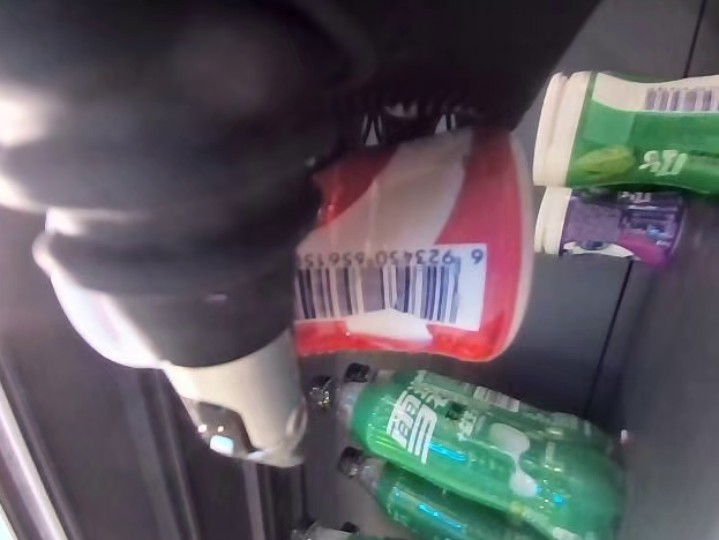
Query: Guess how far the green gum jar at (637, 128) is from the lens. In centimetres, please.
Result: about 21.4 centimetres
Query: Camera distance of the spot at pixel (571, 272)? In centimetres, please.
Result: about 31.8 centimetres
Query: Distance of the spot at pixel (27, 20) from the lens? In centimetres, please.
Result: about 3.4 centimetres
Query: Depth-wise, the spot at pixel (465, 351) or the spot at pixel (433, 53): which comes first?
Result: the spot at pixel (433, 53)
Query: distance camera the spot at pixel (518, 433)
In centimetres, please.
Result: about 24.4 centimetres
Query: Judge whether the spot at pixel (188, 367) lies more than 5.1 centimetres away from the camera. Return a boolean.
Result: true
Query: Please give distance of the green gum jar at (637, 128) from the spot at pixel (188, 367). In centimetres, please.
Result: about 26.5 centimetres
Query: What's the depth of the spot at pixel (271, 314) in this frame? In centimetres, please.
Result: about 6.4 centimetres
